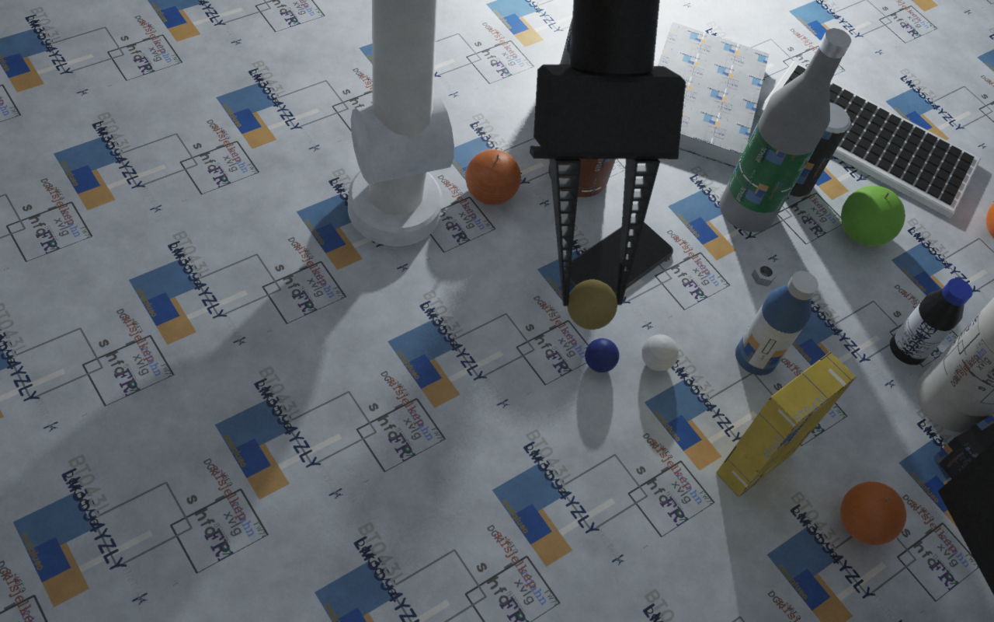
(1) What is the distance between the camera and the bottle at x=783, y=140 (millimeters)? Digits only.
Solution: 1291
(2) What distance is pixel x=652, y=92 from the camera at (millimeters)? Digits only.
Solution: 778
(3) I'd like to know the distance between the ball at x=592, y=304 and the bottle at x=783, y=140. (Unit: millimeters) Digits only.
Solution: 556
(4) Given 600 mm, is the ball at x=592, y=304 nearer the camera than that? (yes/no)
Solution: No.
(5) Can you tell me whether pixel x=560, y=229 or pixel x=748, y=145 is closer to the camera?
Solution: pixel x=560, y=229
